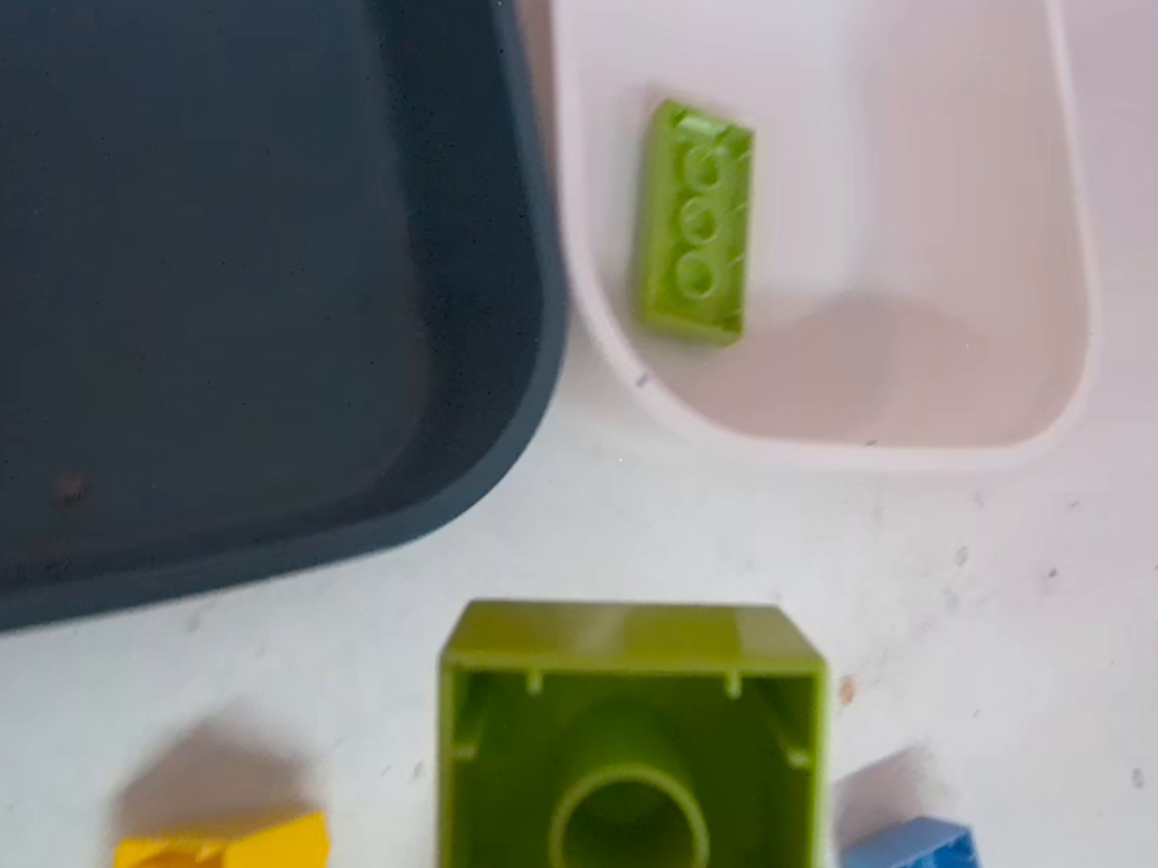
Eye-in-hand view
**Question:** A gripper starting at the camera moves straight at a fixed speed. Which of the studs-up green brick at [694, 152] or the lime green lego at [629, 721] takes less time to reach?
**Answer:** the lime green lego

**Question:** A curtain is raised over the photo from its bottom edge. Which of the studs-up green brick at [694, 152] or the lime green lego at [629, 721] gets covered first?
**Answer:** the lime green lego

**Question:** Suppose the studs-up green brick at [694, 152] were placed in the lime green lego at [629, 721]'s spot. Would it appear smaller in the camera image than it does now?
**Answer:** no

